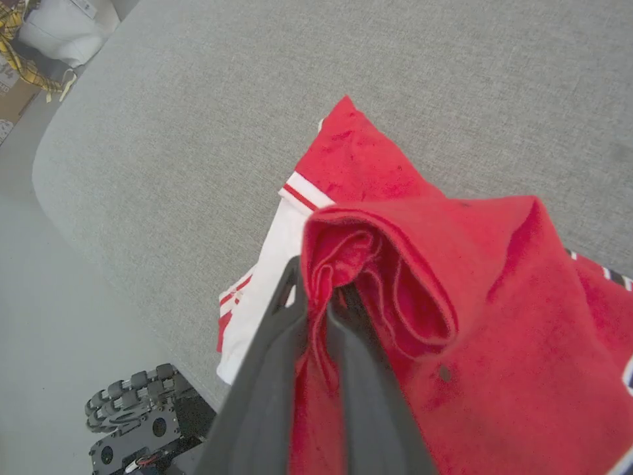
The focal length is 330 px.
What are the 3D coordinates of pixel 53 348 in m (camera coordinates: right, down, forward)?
(-0.650, 0.276, 0.771)

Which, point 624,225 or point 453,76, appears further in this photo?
point 453,76

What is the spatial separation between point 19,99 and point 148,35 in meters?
1.340

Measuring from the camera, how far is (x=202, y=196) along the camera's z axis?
0.831 feet

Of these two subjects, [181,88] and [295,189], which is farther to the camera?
[181,88]

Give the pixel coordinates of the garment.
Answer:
[476, 297]

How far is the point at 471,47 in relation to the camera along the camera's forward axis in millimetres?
208

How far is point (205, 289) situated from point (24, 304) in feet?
3.248

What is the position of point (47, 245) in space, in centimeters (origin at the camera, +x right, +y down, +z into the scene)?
(-78.0, 2.2, 90.4)

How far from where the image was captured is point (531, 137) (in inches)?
7.05

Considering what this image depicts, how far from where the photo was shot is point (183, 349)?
23.4cm

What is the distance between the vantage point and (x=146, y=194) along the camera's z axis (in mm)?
281

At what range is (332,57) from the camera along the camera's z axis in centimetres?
24.3

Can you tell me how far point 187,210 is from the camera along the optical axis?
257mm

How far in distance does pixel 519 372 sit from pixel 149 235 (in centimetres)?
26.6

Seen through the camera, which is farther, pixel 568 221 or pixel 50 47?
pixel 50 47

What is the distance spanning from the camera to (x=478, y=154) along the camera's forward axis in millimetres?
186

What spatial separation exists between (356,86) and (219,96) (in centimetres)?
12.1
